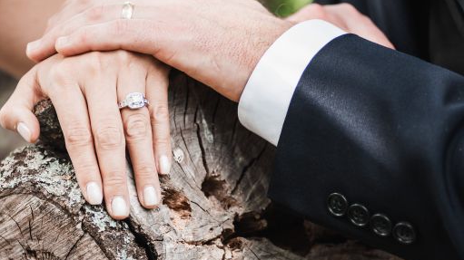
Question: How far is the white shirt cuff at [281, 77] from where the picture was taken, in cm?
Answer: around 55.4 cm

